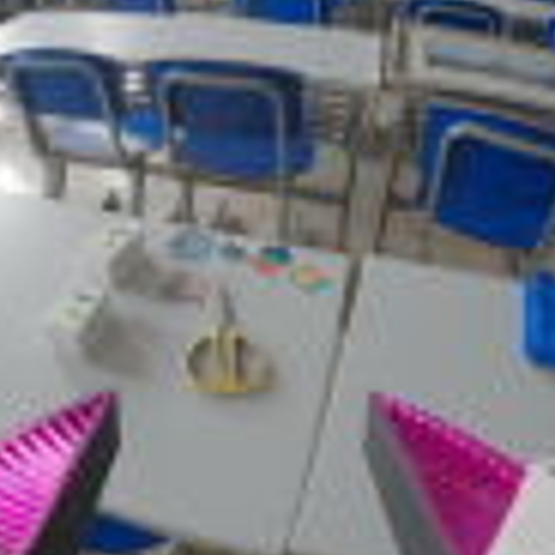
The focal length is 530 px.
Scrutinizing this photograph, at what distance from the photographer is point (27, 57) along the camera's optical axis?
3.876ft

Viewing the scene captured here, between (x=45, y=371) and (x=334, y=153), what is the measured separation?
6.189 feet

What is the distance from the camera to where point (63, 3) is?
385.4cm

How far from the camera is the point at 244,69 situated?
1089 mm

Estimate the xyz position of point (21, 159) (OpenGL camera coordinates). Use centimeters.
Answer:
(-125.3, 54.5, -232.2)

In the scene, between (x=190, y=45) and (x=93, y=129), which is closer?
(x=190, y=45)

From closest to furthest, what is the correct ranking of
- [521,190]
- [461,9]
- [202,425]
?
[202,425] → [521,190] → [461,9]

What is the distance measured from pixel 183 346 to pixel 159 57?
90.7 centimetres

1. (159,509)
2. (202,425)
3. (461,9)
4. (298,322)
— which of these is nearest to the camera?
(159,509)

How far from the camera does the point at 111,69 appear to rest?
1.170 meters

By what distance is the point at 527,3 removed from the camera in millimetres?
1947

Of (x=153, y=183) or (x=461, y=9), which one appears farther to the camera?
(x=153, y=183)

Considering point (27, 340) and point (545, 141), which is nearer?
point (27, 340)

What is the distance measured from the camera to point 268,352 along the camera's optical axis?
574 mm

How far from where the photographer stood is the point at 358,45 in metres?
1.321

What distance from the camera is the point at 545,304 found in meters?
0.599

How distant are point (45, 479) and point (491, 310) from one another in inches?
24.15

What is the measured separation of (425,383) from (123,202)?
1748 mm

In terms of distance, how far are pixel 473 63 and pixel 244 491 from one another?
1201mm

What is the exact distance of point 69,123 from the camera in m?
1.596

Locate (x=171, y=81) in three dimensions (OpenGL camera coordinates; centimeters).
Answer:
(-24.4, 45.0, -114.5)

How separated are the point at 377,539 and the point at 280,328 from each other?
10.50 inches

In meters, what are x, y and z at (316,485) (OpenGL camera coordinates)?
(0.037, -0.193, -0.461)
